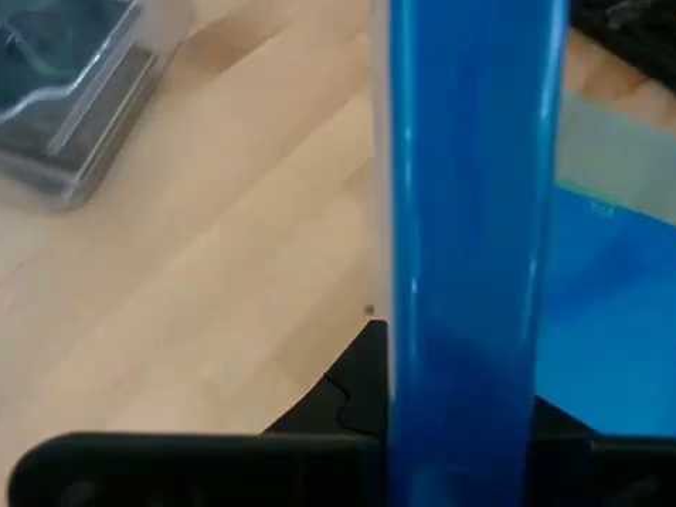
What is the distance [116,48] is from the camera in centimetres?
34.5

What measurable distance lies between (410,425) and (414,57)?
0.142 feet

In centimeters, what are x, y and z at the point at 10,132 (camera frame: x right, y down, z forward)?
(-22.5, -8.3, 31.2)

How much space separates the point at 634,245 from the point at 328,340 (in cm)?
22.8

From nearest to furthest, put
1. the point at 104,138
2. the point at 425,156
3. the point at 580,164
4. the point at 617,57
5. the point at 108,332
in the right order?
the point at 425,156 < the point at 108,332 < the point at 104,138 < the point at 580,164 < the point at 617,57

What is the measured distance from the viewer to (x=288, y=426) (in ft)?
0.194

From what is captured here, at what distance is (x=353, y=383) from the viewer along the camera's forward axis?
71 mm

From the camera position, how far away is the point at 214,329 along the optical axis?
0.303 meters

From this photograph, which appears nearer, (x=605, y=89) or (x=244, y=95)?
(x=244, y=95)

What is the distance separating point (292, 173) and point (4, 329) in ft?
0.718

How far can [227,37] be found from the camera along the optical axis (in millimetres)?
407

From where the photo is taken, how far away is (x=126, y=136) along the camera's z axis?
351mm

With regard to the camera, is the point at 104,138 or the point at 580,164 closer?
the point at 104,138

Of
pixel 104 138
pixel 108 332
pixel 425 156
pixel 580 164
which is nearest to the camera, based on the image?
pixel 425 156

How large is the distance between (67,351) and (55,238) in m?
0.081

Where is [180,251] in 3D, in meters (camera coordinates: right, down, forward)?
(-0.110, -0.001, 0.321)

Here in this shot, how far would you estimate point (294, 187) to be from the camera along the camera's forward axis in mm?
354

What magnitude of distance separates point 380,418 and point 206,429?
0.248 meters

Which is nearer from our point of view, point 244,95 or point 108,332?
point 108,332

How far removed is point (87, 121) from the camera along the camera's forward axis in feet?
1.068

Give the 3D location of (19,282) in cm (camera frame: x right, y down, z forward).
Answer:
(-20.9, 1.9, 29.7)

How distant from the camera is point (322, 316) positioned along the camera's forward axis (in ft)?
1.037

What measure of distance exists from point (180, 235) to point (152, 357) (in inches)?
3.41
